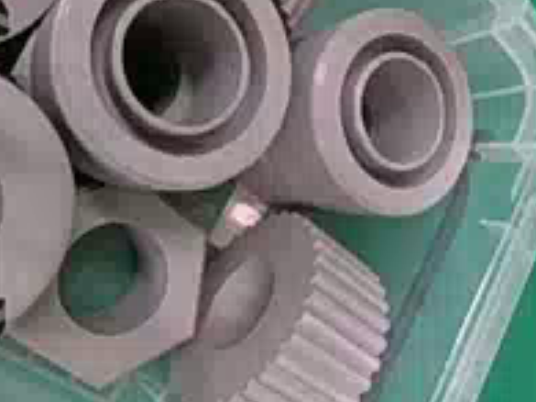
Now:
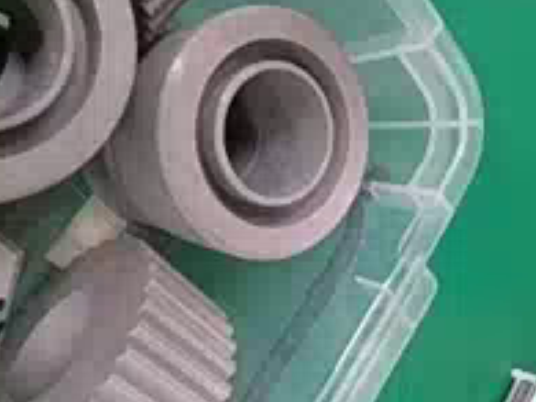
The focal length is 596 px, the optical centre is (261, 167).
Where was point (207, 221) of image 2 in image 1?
[356, 187]
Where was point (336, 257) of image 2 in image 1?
[459, 208]
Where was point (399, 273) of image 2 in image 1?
[518, 213]
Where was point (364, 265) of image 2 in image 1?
[482, 213]
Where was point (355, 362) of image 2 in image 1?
[490, 291]
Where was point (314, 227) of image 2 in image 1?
[439, 183]
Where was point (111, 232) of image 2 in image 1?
[257, 216]
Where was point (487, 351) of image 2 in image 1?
out of view
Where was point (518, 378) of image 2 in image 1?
out of view
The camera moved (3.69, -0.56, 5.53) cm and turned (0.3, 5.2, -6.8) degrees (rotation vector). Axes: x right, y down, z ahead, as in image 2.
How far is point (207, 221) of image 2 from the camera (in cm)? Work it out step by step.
In image 1: (356, 187)
Lens distortion: small
Without the rotation = (356, 187) rotated by (-0.3, -5.2, 6.8) degrees = (298, 198)
Shift in x = 298 - 207 = 91 px
Pixels from centre = 298 - 261 = 37 px
Depth = (focal length * move right - pixels from centre * move ahead) / shift = (596 * 3.69 - 37 * 5.53) / 91 = (2199.24 - 204.61) / 91 = 1994.63 / 91 = 21.9 cm
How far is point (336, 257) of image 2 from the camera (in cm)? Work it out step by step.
In image 1: (459, 208)
Lens distortion: small
Without the rotation = (459, 208) rotated by (-0.3, -5.2, 6.8) degrees = (395, 230)
Shift in x = 395 - 336 = 59 px
Pixels from centre = 395 - 261 = 134 px
Depth = (focal length * move right - pixels from centre * move ahead) / shift = (596 * 3.69 - 134 * 5.53) / 59 = (2199.24 - 741.02) / 59 = 1458.22 / 59 = 24.7 cm
